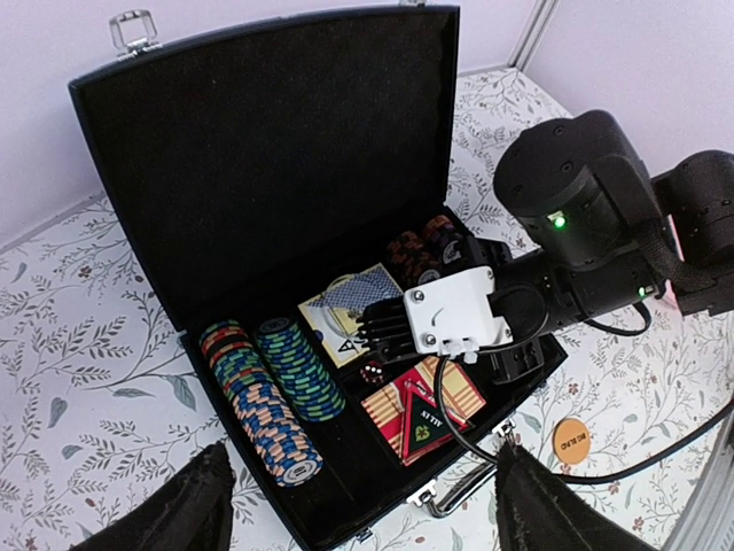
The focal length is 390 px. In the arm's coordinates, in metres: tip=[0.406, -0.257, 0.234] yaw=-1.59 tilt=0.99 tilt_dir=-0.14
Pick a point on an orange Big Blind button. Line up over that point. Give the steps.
Orange Big Blind button: at (571, 439)
Where the gripper would land: (314, 475)
Error right in the image: about 0.255 m
Error up in the image: about 0.021 m
Image right, in the arm's axes = (cos(yaw), sin(yaw)) = (cos(-1.59), sin(-1.59)) = (-0.019, -1.000)
Image up, in the arm's axes = (-sin(yaw), cos(yaw)) = (1.000, -0.019)
Move = error right * image right + error up * image up = 0.255 * (-0.019, -1.000) + 0.021 * (1.000, -0.019) = (0.016, -0.255) m
Goal = tip + move = (0.406, -0.257) + (0.016, -0.255) = (0.422, -0.512) m
Length of the move = sqrt(0.016^2 + (-0.255)^2) = 0.256 m
Lined up before moving (within 0.02 m)? 0.256 >= 0.02, so no
